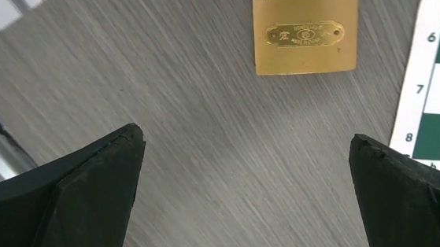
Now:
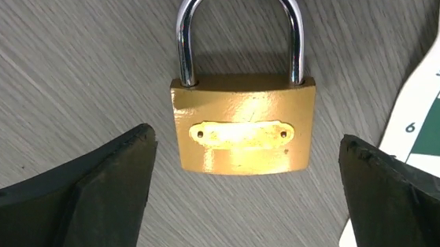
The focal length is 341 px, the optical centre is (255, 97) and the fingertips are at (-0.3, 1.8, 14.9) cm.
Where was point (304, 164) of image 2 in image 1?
[353, 64]
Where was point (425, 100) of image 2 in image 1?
[439, 10]
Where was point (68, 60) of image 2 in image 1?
out of view
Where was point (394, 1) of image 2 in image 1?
out of view
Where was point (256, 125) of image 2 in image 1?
[316, 24]
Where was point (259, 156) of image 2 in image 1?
[318, 55]
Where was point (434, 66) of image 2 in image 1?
out of view
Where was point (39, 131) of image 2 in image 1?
[141, 52]
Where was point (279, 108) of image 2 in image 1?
[332, 8]
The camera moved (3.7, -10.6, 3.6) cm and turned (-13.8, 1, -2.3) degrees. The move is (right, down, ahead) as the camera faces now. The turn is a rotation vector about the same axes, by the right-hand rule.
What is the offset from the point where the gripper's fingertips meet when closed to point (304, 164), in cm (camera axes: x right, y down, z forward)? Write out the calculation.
Same point in image 1: (353, 64)
Lens distortion: small
Without the rotation = (353, 64) rotated by (13.8, -1, 2.3) degrees = (355, -18)
Disparity in y = -18 - 164 = -182 px
Pixels from centre = -18 - 97 = -115 px
Depth = (focal length * move down - pixels from centre * move ahead) / disparity = (341 * (-10.6) - (-115) * 3.6) / (-182) = (-3614.6 - (-414)) / (-182) = -3200.6 / (-182) = 17.6 cm
Right of the camera = (x - centre x) * depth / focal length = (304 - 255) * 17.6 / 341 = 2.5 cm
Down from the camera = (y - centre y) * depth / focal length = (164 - 97) * 17.6 / 341 = 3.5 cm
Offset = (right, down, depth) - fingertips = (2.5, 3.5, 17.6) - (-0.3, 1.8, 14.9) = (2.8, 1.7, 2.7) cm
Between the fingers? no
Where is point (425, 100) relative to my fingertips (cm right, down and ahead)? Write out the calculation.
Same point in image 1: (439, 10)
Lens distortion: small
Without the rotation = (439, 10) rotated by (13.8, -1, 2.3) degrees = (454, -75)
Disparity in y = -75 - 100 = -175 px
Pixels from centre = -75 - 97 = -172 px
Depth = (focal length * move down - pixels from centre * move ahead) / disparity = (341 * (-10.6) - (-172) * 3.6) / (-175) = (-3614.6 - (-619.2)) / (-175) = -2995.4 / (-175) = 17.1 cm
Right of the camera = (x - centre x) * depth / focal length = (425 - 255) * 17.1 / 341 = 8.5 cm
Down from the camera = (y - centre y) * depth / focal length = (100 - 97) * 17.1 / 341 = 0.2 cm
Offset = (right, down, depth) - fingertips = (8.5, 0.2, 17.1) - (-0.3, 1.8, 14.9) = (8.8, -1.6, 2.2) cm
Between the fingers? no
